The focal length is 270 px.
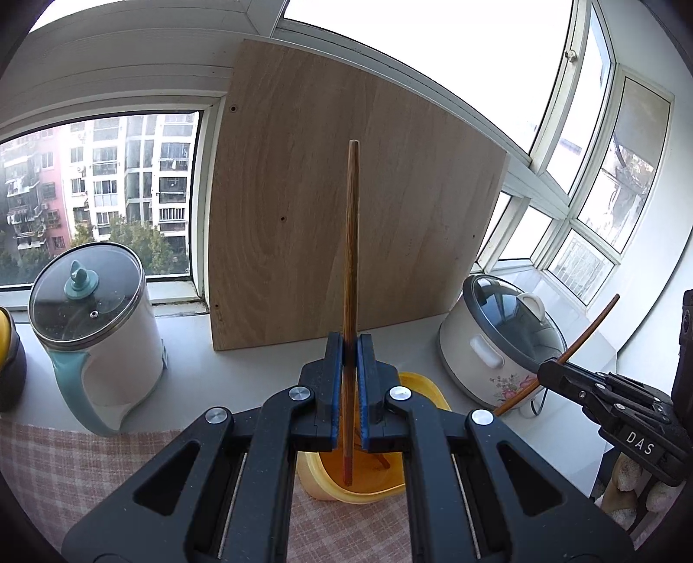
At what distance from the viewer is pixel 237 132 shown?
0.770 ft

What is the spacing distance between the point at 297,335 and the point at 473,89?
644 millimetres

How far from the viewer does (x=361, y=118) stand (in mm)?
291

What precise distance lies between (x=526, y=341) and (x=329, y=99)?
1.511 ft

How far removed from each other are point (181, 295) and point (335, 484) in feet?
1.277

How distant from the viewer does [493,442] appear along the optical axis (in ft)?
0.181

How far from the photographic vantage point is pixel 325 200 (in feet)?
1.075

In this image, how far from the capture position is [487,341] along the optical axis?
1.193ft

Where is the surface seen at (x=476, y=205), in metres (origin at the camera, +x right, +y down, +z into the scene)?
(0.263, -0.138, 0.487)

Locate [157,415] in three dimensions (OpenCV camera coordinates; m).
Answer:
(-0.242, 0.181, 0.239)

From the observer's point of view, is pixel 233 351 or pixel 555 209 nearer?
pixel 233 351

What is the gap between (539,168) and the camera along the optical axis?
672 mm

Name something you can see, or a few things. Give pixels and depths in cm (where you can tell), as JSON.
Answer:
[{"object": "yellow cup", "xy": [427, 385], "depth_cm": 25.5}, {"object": "chopstick", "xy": [351, 242]}]

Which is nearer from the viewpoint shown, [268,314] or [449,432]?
[449,432]

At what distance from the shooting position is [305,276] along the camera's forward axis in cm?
37.2

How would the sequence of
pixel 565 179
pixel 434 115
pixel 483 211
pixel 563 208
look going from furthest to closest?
pixel 563 208 > pixel 565 179 > pixel 483 211 > pixel 434 115

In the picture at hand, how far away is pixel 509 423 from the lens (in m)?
0.393

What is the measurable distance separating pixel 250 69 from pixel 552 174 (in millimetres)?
1143
